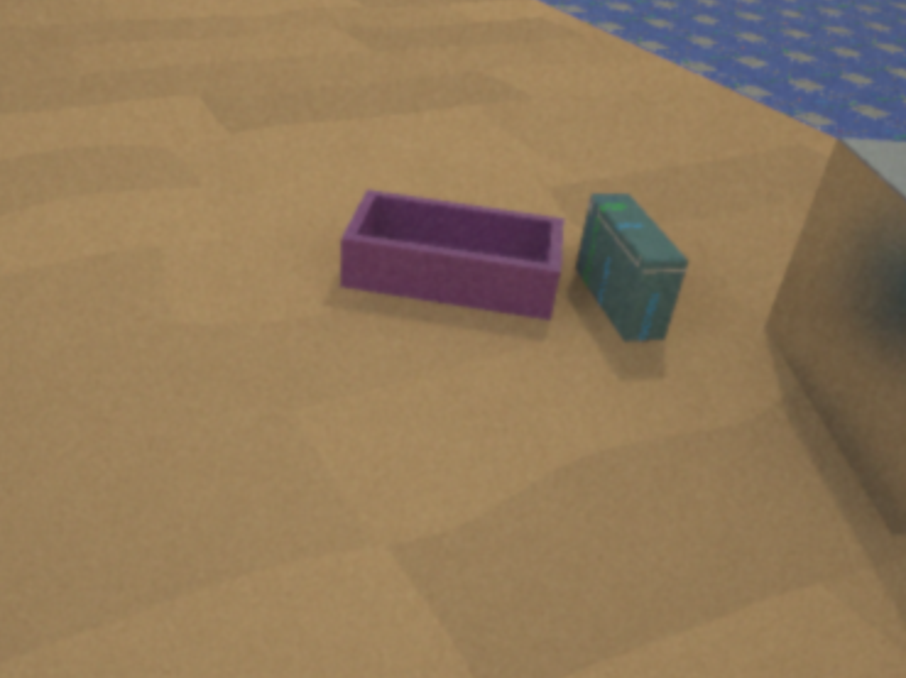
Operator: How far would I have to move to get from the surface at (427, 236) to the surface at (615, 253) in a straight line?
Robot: 8cm
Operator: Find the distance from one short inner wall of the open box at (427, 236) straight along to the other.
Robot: 8cm
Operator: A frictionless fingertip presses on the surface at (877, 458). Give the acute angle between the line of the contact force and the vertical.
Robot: 90°
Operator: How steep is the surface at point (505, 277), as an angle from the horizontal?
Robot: 89°
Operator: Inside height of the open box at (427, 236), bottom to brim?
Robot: 2cm
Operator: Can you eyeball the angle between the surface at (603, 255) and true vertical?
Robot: 0°
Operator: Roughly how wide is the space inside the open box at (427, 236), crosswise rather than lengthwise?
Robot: 4cm
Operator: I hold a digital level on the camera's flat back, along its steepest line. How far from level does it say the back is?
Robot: 55°
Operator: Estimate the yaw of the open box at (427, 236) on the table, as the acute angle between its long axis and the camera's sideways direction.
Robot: 8°
